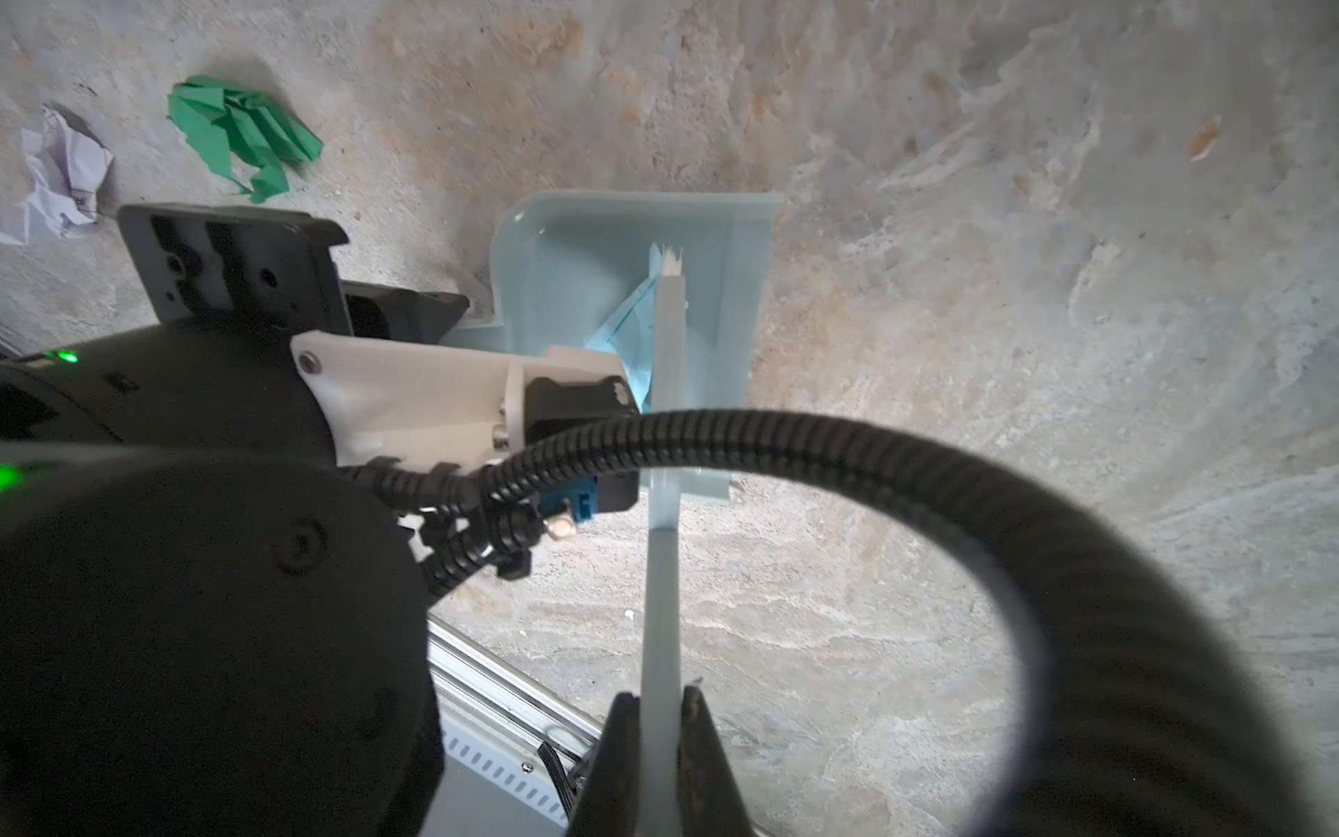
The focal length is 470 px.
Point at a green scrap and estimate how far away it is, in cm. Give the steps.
Position in the image: (230, 120)
Opposite edges: (206, 164), (269, 96)
Size in the image = √((269 - 206)² + (164 - 96)²) = 93 px
Real size ≈ 4.0 cm
Depth = focal length · real size / size in the image = 470 · 4.0 / 93 = 20.2 cm
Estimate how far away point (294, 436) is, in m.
0.12
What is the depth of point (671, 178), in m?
0.19
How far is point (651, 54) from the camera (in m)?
0.17
